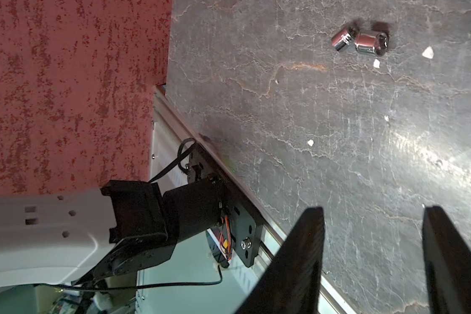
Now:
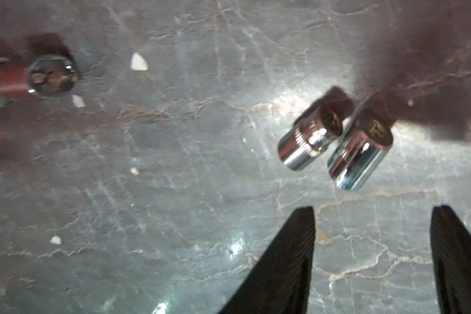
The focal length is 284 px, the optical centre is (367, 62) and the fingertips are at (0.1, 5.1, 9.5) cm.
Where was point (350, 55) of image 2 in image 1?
out of view
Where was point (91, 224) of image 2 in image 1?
[338, 141]
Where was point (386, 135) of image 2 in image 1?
out of view
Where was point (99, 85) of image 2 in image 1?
[395, 58]
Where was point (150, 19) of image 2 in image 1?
[450, 30]
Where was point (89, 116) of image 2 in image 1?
[378, 75]
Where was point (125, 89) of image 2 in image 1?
[410, 65]
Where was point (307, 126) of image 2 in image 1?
out of view
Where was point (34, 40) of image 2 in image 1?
[373, 23]
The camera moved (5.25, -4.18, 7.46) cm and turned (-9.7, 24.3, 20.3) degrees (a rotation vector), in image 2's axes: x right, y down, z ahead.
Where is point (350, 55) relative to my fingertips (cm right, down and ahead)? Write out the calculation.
Same point in image 1: out of view, so can't triangulate
Estimated depth ≈ 11.5 cm
Right of the camera = (x - centre x) · depth / focal length = (350 - 367) · 11.5 / 284 = -0.7 cm
Down from the camera = (y - centre y) · depth / focal length = (55 - 62) · 11.5 / 284 = -0.3 cm
Offset = (right, down, depth) - fingertips = (-0.7, -0.3, 11.5) - (0.1, 5.1, 9.5) = (-0.8, -5.4, 2.0) cm
Between the fingers? no
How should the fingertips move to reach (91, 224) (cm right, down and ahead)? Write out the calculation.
Same point in image 1: (338, 141)
Lens distortion: small
Corrected for the turn = (338, 141) rotated by (9.7, -24.3, -20.3) degrees = (234, 126)
Disparity in x = 234 - 91 = 143 px
Pixels from centre = 234 - 367 = -133 px
Depth = (focal length · move right - pixels from centre · move ahead) / disparity = (284 · 5.25 - (-133) · 7.46) / 143 = (1491 - (-992.18)) / 143 = 2483.18 / 143 = 17.4 cm
Right of the camera ≈ -17.0 cm
Down from the camera ≈ 9.3 cm
Offset = (right, down, depth) - fingertips = (-17.0, 9.3, 17.4) - (0.1, 5.1, 9.5) = (-17.1, 4.2, 7.9) cm
Between the fingers? no
